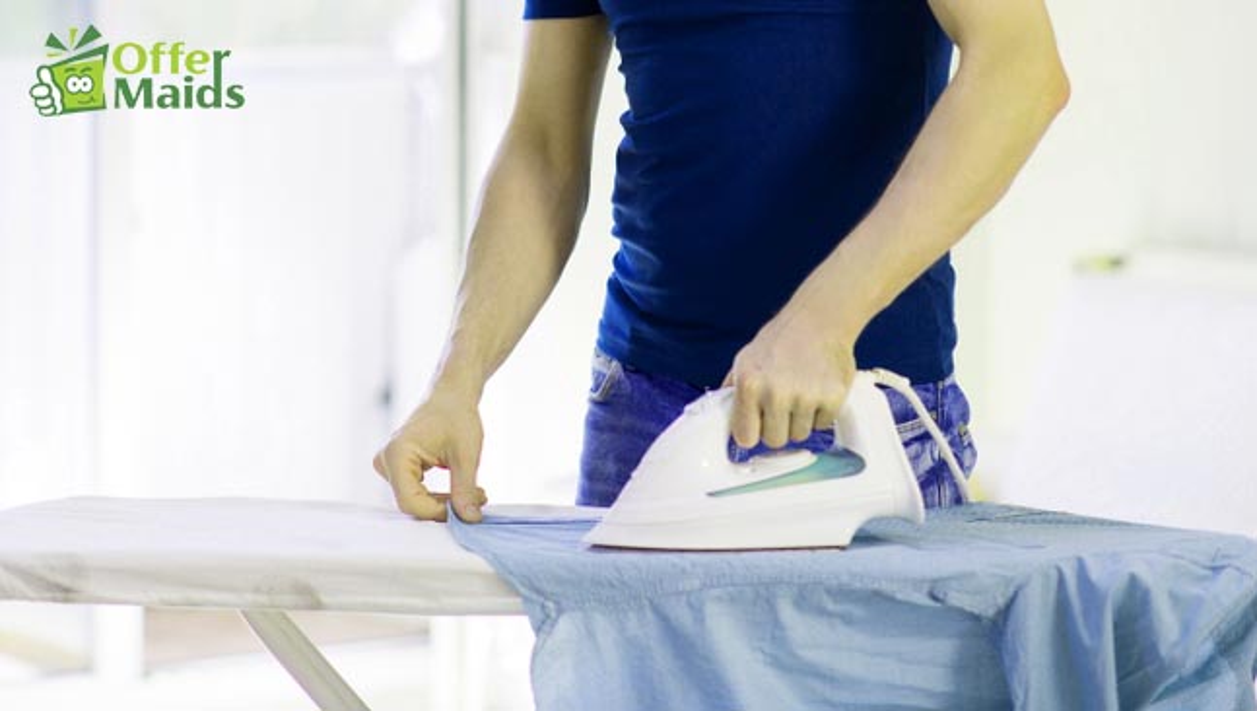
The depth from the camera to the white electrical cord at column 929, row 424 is 2.45 meters.
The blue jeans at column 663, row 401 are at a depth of 2.61 meters.
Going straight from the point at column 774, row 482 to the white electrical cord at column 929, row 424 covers 0.19 meters.
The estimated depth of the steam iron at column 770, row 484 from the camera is 2.32 meters.
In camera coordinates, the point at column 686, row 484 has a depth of 2.32 meters.
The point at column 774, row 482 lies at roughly 2.32 meters from the camera.
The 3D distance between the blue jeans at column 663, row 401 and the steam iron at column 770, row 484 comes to 0.31 meters.
